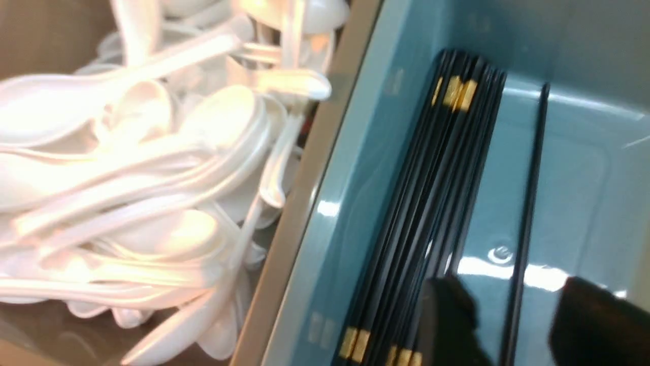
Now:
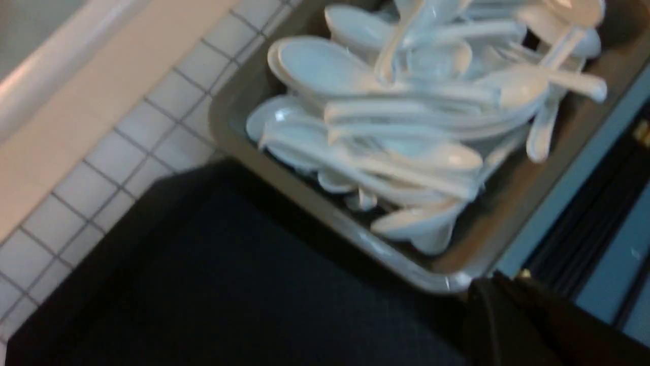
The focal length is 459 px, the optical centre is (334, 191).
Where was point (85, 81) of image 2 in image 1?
out of view
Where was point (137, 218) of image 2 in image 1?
out of view
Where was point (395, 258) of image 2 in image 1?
out of view
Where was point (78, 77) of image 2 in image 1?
out of view
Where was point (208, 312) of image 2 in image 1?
out of view
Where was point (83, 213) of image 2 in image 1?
out of view
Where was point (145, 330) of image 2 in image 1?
out of view
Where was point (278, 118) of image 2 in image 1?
out of view
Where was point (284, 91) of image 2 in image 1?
out of view
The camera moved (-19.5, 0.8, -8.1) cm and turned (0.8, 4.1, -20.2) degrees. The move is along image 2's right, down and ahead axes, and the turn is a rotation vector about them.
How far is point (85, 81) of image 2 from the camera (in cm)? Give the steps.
In image 1: out of view, so can't triangulate
Depth ~ 43.0 cm
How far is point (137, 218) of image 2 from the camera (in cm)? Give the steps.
In image 1: out of view, so can't triangulate
Depth ~ 38.5 cm
